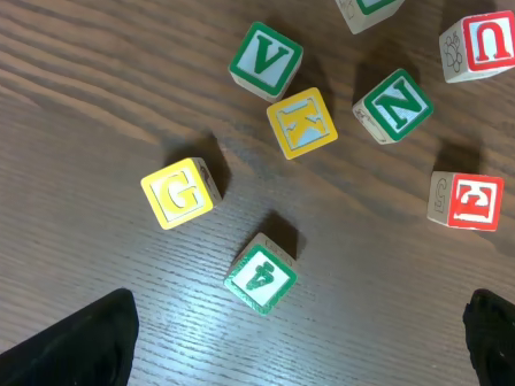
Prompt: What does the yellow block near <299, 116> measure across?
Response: Approx. 3.0 cm

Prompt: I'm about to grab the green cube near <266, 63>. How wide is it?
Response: Approx. 3.1 cm

